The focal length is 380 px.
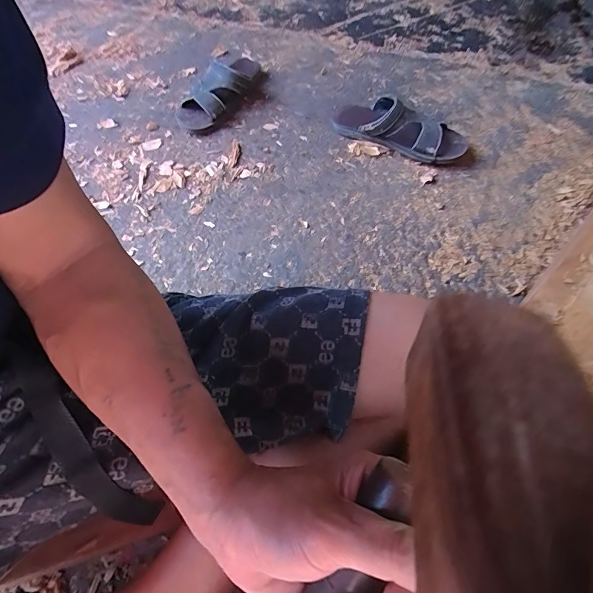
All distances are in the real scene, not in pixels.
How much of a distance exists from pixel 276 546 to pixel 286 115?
0.746 meters

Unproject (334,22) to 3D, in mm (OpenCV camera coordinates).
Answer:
(89, -637, 882)

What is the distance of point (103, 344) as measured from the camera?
0.250 meters

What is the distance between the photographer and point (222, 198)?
662 millimetres

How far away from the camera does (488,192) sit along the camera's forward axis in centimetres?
61.4

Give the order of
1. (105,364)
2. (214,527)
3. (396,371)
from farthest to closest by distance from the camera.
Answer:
1. (396,371)
2. (105,364)
3. (214,527)

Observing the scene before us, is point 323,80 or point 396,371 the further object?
point 323,80

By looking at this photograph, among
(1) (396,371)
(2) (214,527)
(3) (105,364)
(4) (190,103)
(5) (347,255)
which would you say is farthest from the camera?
(4) (190,103)

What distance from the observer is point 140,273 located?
0.296 m

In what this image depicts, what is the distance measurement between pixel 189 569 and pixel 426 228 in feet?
1.732

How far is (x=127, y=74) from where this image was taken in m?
0.831

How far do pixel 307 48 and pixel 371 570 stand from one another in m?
0.935

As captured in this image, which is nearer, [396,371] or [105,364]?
[105,364]

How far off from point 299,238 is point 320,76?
1.305ft

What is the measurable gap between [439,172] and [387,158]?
0.094 m

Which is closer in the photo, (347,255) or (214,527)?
(214,527)

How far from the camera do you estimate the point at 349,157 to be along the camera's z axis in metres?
0.686

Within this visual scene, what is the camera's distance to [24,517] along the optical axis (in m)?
0.278

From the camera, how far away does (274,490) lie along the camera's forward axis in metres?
0.207

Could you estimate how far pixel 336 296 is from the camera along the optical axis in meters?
0.338

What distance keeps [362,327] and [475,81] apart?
0.682m

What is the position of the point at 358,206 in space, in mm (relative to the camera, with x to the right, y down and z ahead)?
(103, -150, 631)

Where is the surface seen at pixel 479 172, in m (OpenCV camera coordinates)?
(0.309, -0.210, 0.640)
